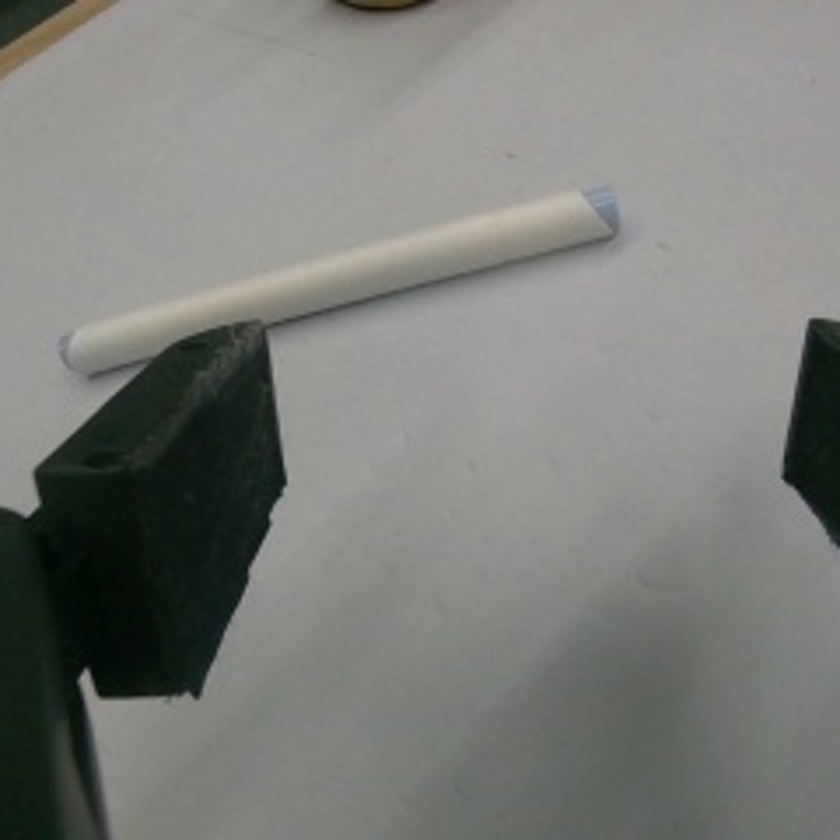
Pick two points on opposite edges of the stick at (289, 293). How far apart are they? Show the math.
Actual size ≈ 14.2 cm
Edge pixels: (66, 353), (614, 208)
Size in the image = √((614 - 66)² + (353 - 208)²) = 567 px
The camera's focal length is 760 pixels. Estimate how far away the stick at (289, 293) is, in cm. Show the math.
Distance from the camera = focal length × actual size / size in the image = 760 × 14.2 / 567 = 19.0 cm
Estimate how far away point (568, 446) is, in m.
0.15
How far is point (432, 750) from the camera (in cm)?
12.5
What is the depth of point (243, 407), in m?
0.10
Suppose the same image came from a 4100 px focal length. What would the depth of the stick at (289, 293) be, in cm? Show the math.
Distance from the camera = focal length × actual size / size in the image = 4100 × 14.2 / 567 = 102.7 cm
